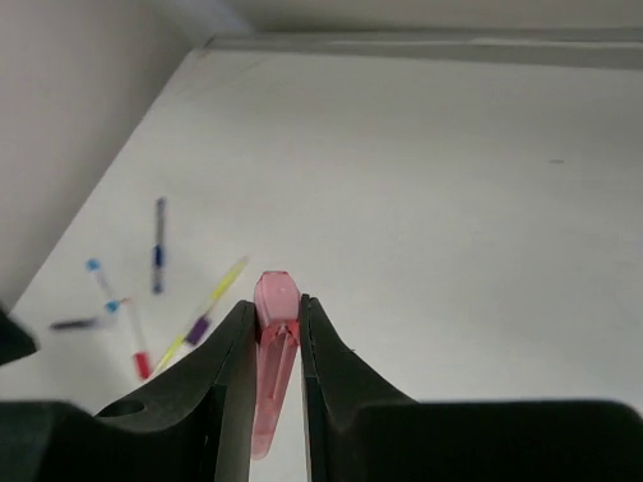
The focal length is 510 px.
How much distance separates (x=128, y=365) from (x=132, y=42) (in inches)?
22.53

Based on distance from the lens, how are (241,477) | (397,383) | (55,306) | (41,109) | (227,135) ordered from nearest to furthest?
(241,477) < (397,383) < (227,135) < (55,306) < (41,109)

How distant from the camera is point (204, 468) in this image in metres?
0.06

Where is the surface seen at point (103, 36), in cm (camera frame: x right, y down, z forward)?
(-35.8, -33.7, 81.1)

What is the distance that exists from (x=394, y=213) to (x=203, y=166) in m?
0.31

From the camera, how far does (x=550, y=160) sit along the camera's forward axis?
1.235 ft

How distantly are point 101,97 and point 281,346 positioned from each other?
824 mm

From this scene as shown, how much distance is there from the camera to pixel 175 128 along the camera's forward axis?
2.440 ft

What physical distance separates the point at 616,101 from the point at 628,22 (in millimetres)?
82

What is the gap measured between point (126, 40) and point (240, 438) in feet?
2.93

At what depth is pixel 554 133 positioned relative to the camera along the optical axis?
38.5 centimetres

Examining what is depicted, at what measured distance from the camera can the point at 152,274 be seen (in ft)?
1.96

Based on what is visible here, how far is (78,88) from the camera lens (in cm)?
80.6

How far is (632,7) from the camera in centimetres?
38.7

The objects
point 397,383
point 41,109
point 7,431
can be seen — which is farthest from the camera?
point 41,109

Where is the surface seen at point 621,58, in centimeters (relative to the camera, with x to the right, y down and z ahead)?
(22.3, -13.6, 38.3)

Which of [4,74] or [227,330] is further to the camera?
[4,74]

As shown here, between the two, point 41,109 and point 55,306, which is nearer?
point 55,306

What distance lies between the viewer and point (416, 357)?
0.36m

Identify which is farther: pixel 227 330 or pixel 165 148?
pixel 165 148

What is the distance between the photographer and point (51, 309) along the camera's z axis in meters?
0.70

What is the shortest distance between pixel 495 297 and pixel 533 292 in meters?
0.03

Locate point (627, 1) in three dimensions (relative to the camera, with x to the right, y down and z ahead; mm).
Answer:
(228, -179, 385)
